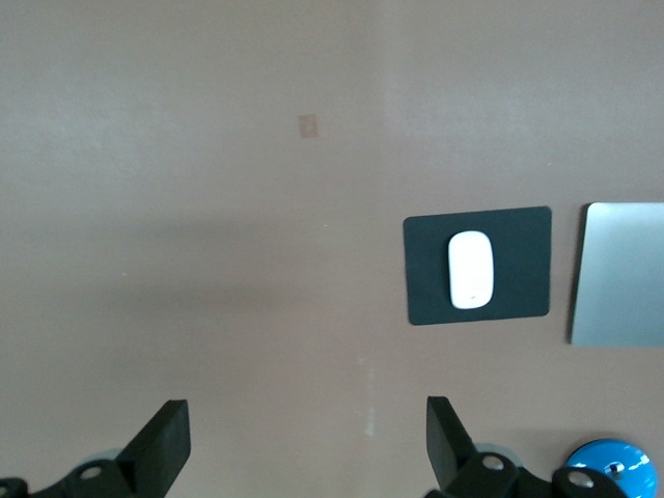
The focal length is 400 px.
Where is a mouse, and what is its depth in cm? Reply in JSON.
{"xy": [469, 249], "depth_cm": 56.4}
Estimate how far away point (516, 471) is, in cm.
10.1
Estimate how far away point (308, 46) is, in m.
0.514
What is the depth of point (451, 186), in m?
0.551
